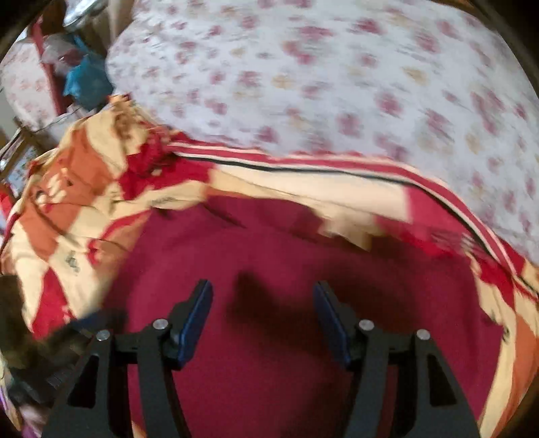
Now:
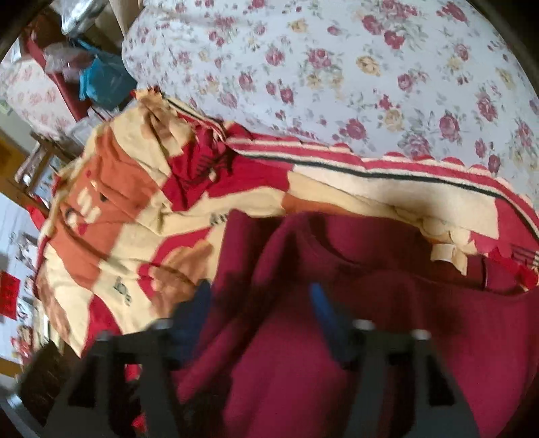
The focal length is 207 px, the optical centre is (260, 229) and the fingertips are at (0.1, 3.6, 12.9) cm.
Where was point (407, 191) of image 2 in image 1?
[309, 182]
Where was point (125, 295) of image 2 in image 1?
[74, 267]
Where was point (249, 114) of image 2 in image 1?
[192, 123]
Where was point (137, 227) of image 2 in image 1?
[93, 211]
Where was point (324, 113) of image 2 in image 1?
[245, 122]
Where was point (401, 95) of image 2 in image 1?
[306, 103]
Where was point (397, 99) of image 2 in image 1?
[302, 107]
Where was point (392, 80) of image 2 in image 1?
[299, 92]
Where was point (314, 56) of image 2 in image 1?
[243, 77]
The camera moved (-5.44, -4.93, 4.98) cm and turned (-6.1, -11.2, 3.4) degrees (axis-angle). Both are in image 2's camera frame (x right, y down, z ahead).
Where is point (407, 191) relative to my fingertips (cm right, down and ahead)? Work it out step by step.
Match in image 1: (309, 182)
Lens distortion: too large to triangulate
Estimated depth ~ 17.4 cm
Right of the camera ~ 15.4 cm
Down from the camera ~ -4.1 cm
Offset = (right, down, depth) - fingertips = (15.4, -4.1, 17.4) - (0.1, 3.6, 12.9) = (15.3, -7.7, 4.5) cm
Between the fingers? no
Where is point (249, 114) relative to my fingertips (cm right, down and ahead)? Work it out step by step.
Match in image 1: (192, 123)
Lens distortion: too large to triangulate
Estimated depth ~ 26.2 cm
Right of the camera ~ -1.6 cm
Down from the camera ~ -16.5 cm
Offset = (right, down, depth) - fingertips = (-1.6, -16.5, 26.2) - (0.1, 3.6, 12.9) = (-1.7, -20.1, 13.3) cm
Between the fingers? no
